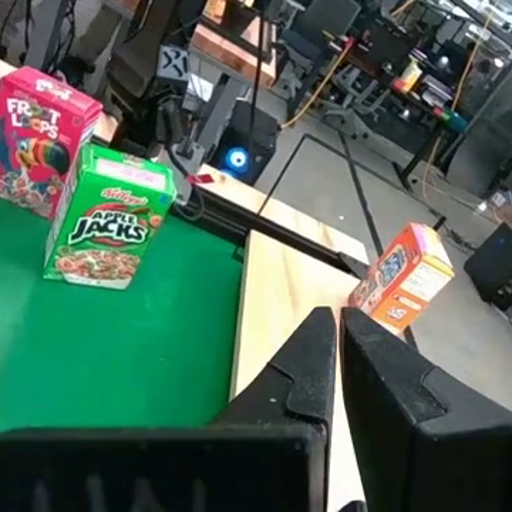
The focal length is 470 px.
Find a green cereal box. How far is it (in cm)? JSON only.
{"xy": [120, 187], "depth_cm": 36.3}
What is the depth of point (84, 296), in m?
0.41
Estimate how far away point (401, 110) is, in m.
4.32
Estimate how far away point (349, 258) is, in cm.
70.3
